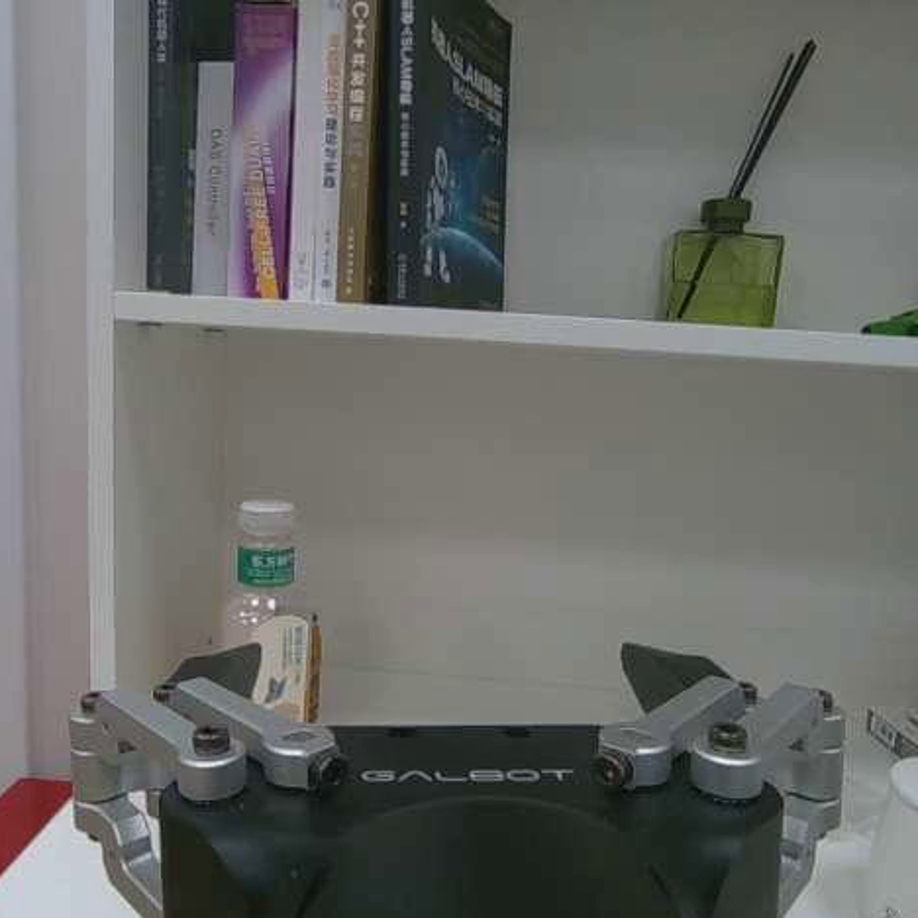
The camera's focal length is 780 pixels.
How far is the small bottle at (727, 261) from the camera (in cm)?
62.1
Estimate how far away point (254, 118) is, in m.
0.519
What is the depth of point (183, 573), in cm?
64.6
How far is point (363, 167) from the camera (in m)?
0.493
